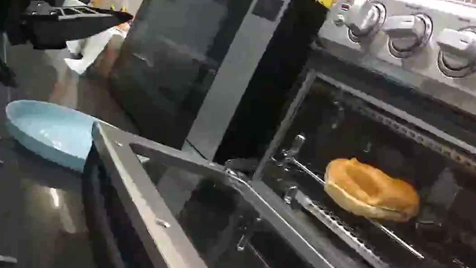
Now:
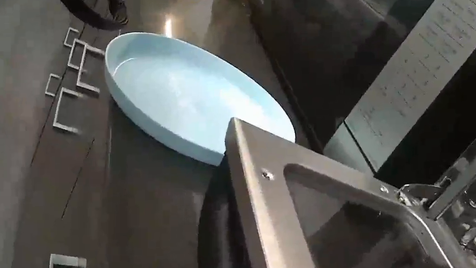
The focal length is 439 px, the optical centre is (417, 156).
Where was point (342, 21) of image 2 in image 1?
[176, 72]
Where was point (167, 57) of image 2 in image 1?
[49, 114]
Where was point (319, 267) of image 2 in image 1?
[153, 181]
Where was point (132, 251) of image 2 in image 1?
[41, 207]
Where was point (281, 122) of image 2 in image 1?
hidden
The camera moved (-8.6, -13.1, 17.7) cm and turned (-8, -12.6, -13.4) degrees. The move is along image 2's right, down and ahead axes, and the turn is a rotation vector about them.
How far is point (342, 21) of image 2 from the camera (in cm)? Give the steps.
In image 1: (176, 72)
Lens distortion: too large to triangulate
Depth by eye ~ 51.8 cm
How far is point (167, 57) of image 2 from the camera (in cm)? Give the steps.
In image 1: (49, 114)
Lens distortion: too large to triangulate
Depth by eye ~ 42.5 cm
